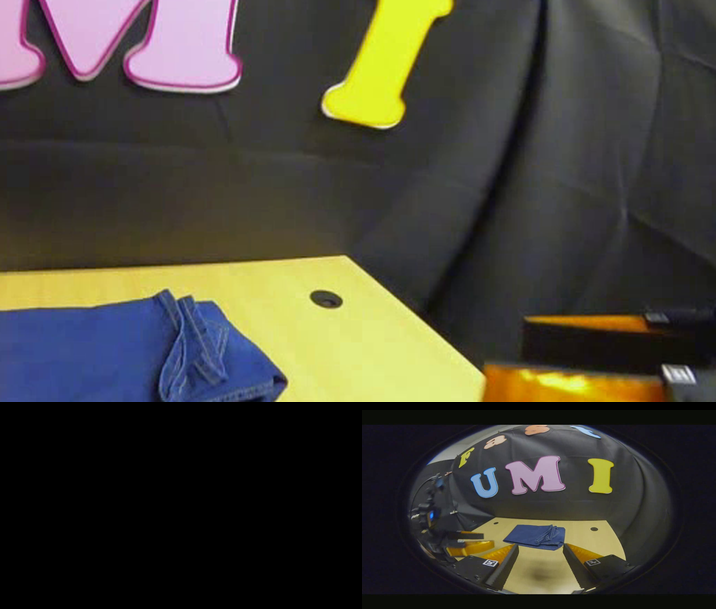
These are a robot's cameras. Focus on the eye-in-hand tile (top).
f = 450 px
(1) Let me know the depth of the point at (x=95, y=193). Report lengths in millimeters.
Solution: 518
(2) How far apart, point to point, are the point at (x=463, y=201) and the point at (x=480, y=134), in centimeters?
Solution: 16.3
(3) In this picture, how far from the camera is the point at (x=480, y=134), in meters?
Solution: 0.882
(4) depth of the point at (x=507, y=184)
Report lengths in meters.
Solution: 0.956
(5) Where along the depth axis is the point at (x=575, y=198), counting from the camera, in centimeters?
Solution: 93.3
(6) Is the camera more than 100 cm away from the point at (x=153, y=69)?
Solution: nope
